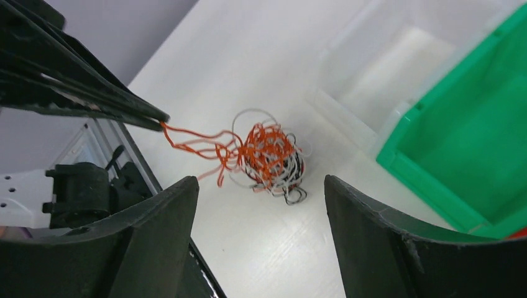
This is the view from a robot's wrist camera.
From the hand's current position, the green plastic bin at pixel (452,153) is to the right.
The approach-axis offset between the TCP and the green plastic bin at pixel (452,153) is 9.7 centimetres.
